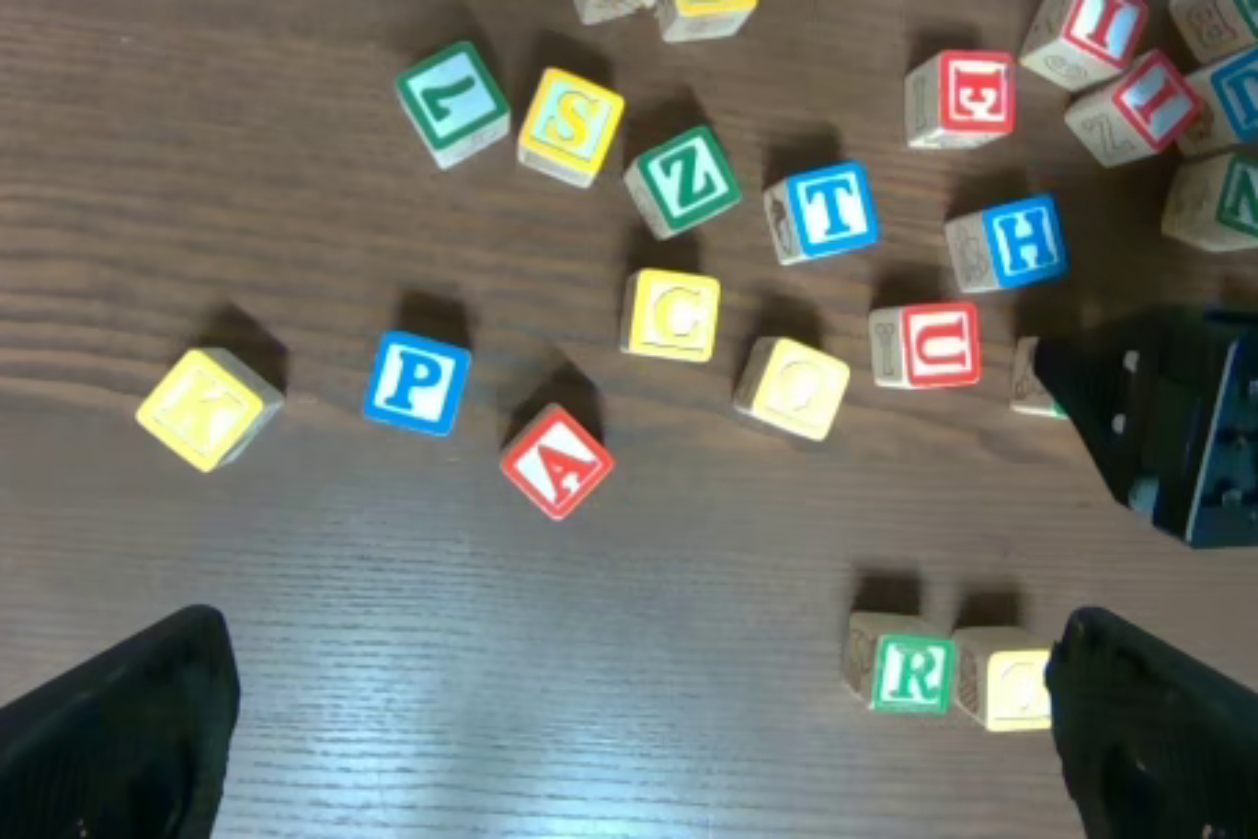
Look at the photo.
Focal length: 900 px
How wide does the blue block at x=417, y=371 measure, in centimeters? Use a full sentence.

A grasp on the blue block at x=417, y=371 requires a jaw opening of about 3.1cm.

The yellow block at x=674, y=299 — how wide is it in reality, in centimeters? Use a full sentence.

The yellow block at x=674, y=299 measures 3.2cm across.

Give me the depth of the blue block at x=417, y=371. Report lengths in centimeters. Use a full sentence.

The estimated depth of the blue block at x=417, y=371 from the camera is 30.7cm.

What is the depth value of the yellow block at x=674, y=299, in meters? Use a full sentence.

The yellow block at x=674, y=299 has a depth from the camera of 0.319m.

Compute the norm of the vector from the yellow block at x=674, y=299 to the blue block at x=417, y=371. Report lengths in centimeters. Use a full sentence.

The direct distance between the yellow block at x=674, y=299 and the blue block at x=417, y=371 works out to 9.2cm.

